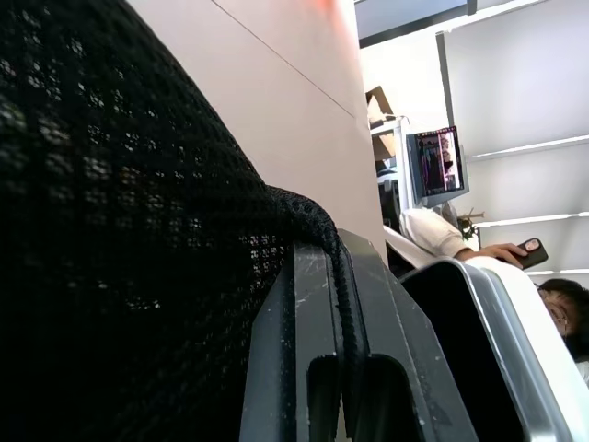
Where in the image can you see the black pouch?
(119, 229)

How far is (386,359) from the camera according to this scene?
0.190 ft

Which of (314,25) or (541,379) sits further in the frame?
(314,25)

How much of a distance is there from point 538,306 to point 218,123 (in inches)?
3.55

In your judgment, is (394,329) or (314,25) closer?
(394,329)

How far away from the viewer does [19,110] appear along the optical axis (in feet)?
0.184

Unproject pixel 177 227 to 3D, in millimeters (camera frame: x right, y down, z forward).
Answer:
(-24, 1, 74)

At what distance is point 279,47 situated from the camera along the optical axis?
354mm

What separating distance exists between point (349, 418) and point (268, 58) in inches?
12.68

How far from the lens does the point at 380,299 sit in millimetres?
67

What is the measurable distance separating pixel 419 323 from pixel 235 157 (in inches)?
2.04

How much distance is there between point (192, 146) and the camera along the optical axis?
0.244ft

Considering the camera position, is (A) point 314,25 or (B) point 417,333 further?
(A) point 314,25

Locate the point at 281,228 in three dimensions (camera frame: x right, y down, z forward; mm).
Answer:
(-3, 2, 91)

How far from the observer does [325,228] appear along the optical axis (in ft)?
0.278

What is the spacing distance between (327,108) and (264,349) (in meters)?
0.442

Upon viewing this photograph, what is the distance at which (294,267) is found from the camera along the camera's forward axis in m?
0.075

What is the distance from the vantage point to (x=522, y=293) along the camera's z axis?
9.2cm
